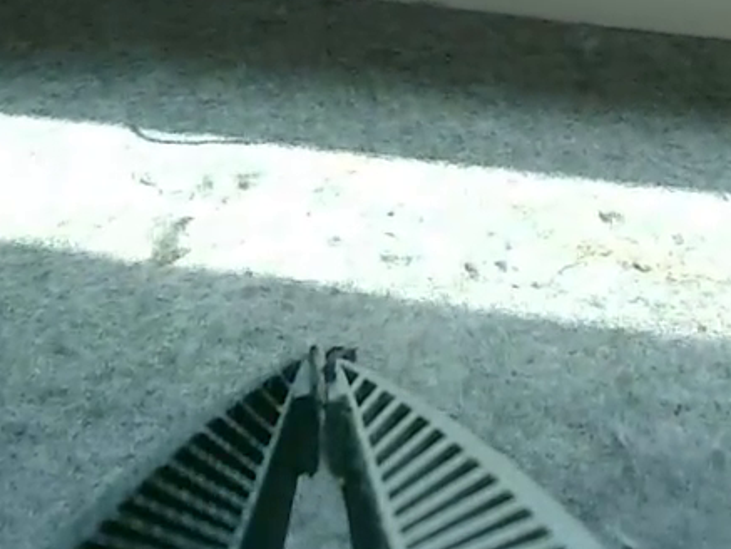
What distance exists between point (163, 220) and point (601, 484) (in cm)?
18.9

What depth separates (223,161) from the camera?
330 mm

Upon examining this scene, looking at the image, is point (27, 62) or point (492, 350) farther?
point (27, 62)

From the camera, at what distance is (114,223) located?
29.7 cm

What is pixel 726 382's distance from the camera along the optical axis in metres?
0.28

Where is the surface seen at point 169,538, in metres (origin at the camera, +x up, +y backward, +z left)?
(-0.031, -0.090, 0.023)

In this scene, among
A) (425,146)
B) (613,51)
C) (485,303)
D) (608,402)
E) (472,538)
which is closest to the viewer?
(472,538)

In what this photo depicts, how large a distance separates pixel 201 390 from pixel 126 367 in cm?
2.7

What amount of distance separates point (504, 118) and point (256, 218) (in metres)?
0.14

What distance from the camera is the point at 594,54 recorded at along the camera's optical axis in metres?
0.43

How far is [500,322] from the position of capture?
0.929ft

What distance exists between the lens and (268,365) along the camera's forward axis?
26.0 cm

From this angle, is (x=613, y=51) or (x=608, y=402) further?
(x=613, y=51)

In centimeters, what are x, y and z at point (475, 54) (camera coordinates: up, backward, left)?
(12.2, -41.4, -6.1)

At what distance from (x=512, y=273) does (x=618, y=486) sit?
0.09 metres

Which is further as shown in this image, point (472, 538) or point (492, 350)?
point (492, 350)

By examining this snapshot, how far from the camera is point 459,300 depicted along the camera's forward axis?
28.9 centimetres

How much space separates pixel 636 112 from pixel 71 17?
30.1cm

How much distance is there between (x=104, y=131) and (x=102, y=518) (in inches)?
10.82

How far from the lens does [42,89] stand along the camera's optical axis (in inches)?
13.82

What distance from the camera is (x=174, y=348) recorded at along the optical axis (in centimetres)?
25.9

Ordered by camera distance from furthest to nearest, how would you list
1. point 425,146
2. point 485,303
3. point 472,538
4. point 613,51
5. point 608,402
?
point 613,51 → point 425,146 → point 485,303 → point 608,402 → point 472,538

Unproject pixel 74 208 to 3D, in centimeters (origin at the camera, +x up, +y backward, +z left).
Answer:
(2.6, -30.0, 11.6)
